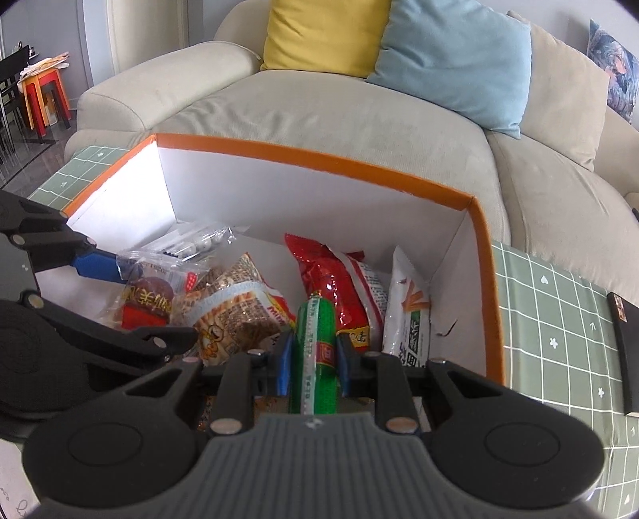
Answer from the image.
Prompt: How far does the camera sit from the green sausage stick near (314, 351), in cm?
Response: 12 cm

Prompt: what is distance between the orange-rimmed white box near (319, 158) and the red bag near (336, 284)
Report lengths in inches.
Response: 4 in

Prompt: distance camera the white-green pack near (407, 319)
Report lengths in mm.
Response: 212 mm

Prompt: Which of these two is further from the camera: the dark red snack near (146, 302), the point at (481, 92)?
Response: The point at (481, 92)

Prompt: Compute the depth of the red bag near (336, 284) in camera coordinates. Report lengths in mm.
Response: 219 mm

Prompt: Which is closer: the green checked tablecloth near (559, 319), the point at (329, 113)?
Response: The green checked tablecloth near (559, 319)

